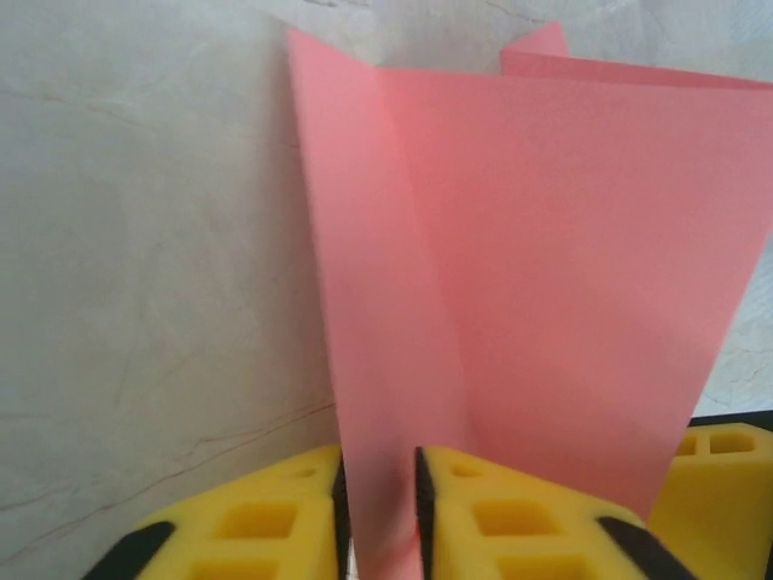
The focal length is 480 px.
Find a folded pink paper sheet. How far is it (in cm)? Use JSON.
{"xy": [568, 266], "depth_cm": 10.4}
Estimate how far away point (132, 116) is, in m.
0.074
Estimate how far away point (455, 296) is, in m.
0.109
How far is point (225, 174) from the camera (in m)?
0.083
